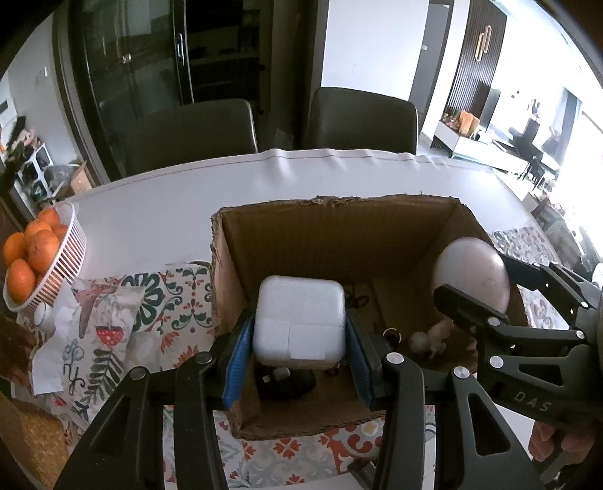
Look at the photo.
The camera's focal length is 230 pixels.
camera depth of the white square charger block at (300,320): 10.1 cm
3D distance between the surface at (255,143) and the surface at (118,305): 45.5 cm
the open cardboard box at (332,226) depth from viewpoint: 19.0 cm
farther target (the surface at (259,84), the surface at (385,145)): The surface at (259,84)
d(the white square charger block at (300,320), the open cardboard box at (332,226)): 10.8 cm
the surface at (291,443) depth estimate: 18.4 cm
